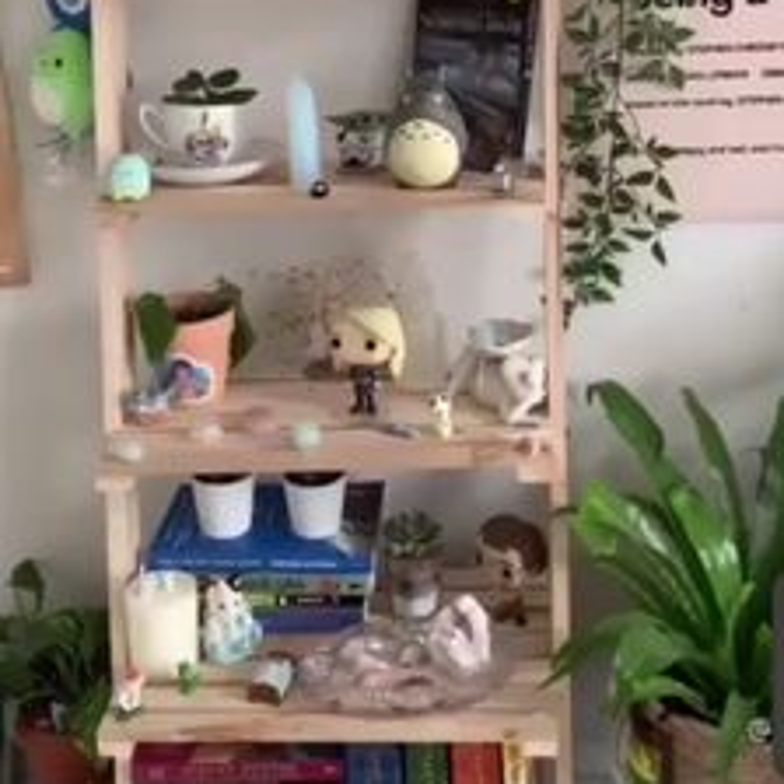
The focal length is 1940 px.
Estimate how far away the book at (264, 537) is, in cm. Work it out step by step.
Endpoints: (157, 527), (378, 533)
True span ≈ 23.2 cm
Span in pixels = sqrt((378 - 157)^2 + (533 - 527)^2) = 221 px
Depth = focal length * true span / span in pixels = 1940 * 23.2 / 221 = 203.7 cm
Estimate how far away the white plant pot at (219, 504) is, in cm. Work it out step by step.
Endpoints: (222, 475), (222, 542)
True span ≈ 7.0 cm
Span in pixels = 542 - 475 = 67 px
Depth = focal length * true span / span in pixels = 1940 * 7.0 / 67 = 202.7 cm
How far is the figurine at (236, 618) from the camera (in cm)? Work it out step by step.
Endpoints: (224, 580), (224, 668)
True span ≈ 9.0 cm
Span in pixels = 668 - 580 = 88 px
Depth = focal length * true span / span in pixels = 1940 * 9.0 / 88 = 198.4 cm
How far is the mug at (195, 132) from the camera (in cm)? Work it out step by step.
Endpoints: (138, 122), (241, 129)
True span ≈ 10.2 cm
Span in pixels = sqrt((241 - 138)^2 + (129 - 122)^2) = 103 px
Depth = focal length * true span / span in pixels = 1940 * 10.2 / 103 = 192.1 cm
